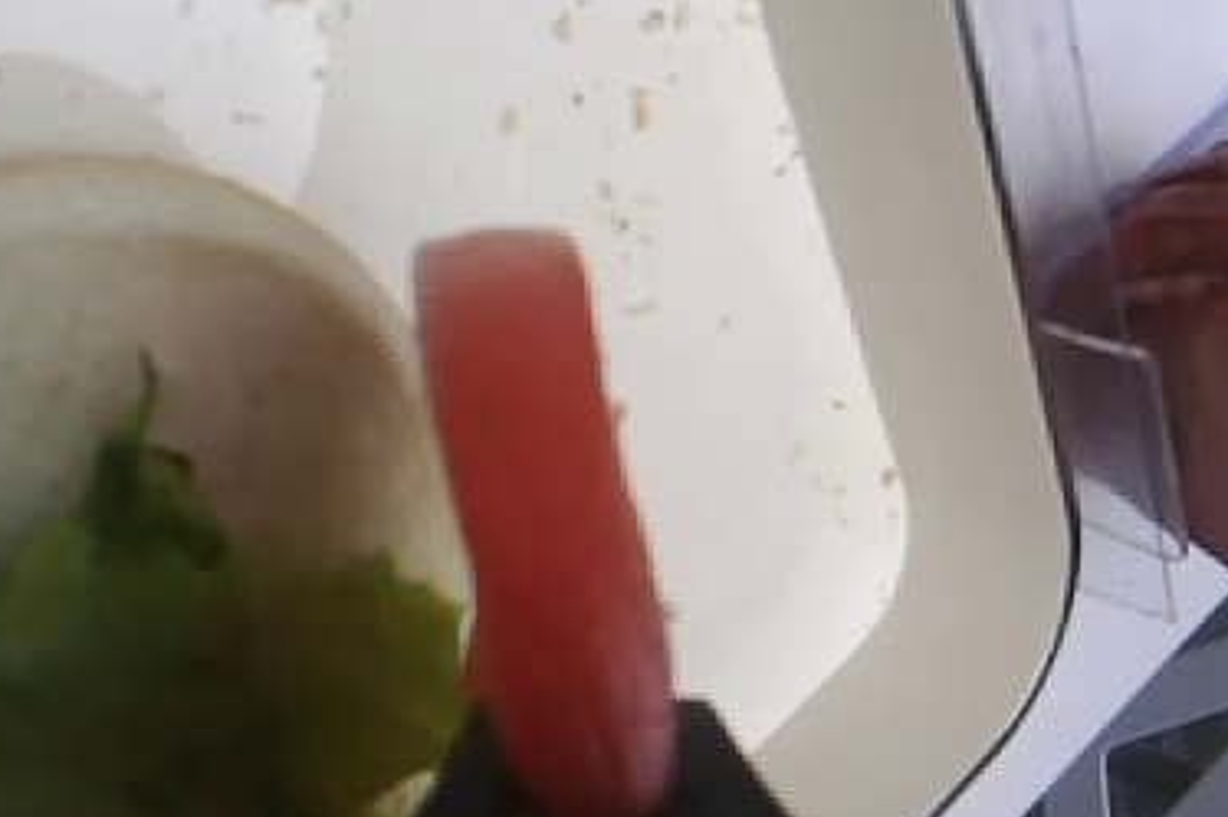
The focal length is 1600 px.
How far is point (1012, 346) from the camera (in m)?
0.214
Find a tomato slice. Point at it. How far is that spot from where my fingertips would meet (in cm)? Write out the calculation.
Where the fingertips would meet: at (601, 814), depth: about 12.1 cm
Tomato slice: at (572, 664), depth: about 10.3 cm
Forward = object depth - fingertip depth = 10.3 - 12.1 = -1.8 cm
Right of the fingertips: about -0.2 cm
Down from the fingertips: about -1.4 cm
Distance = sqrt(forward^2 + right^2 + down^2) = sqrt((-1.8)^2 + (-0.2)^2 + (-1.4)^2) = 2.3 cm
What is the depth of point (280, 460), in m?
0.155
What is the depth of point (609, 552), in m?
0.105
